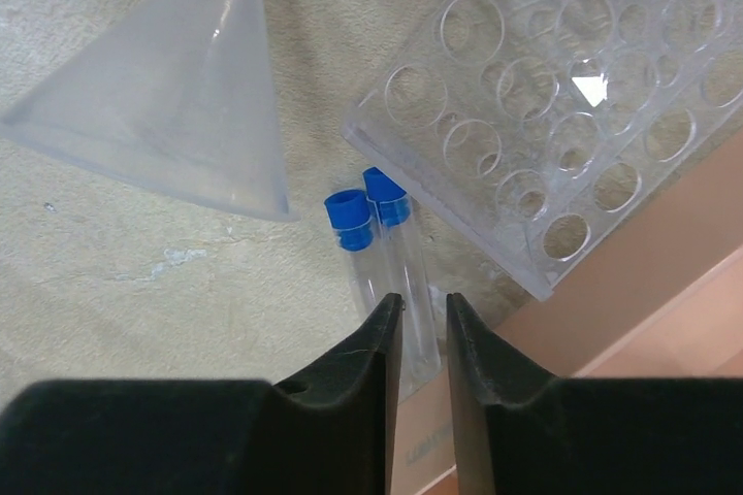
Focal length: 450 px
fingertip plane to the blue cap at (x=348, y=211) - 14mm.
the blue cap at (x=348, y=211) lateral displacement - Left by 23mm.
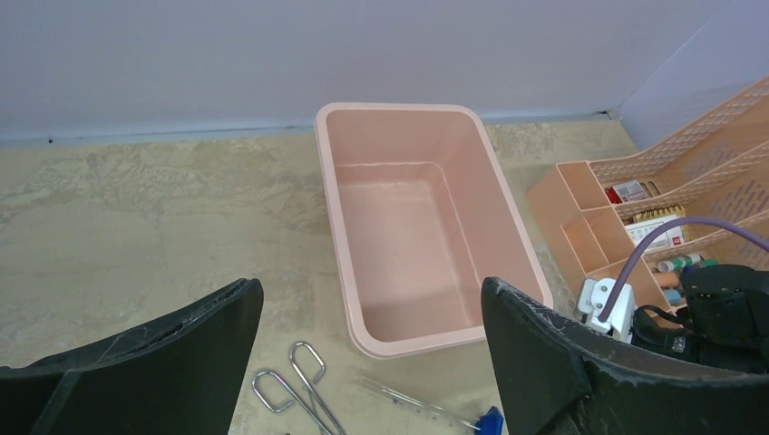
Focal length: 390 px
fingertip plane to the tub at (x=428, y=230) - 294mm.
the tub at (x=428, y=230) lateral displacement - Right by 64mm.
